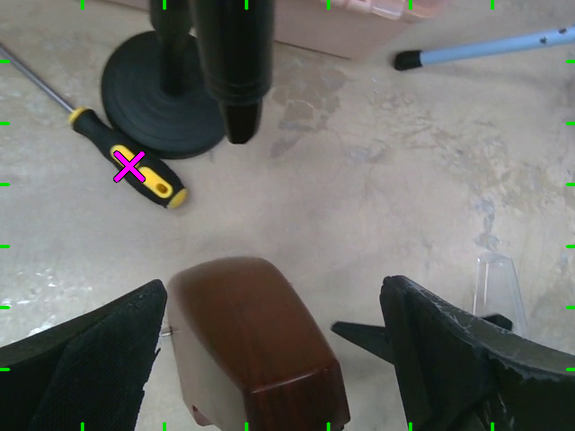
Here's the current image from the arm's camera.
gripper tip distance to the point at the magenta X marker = 19 centimeters
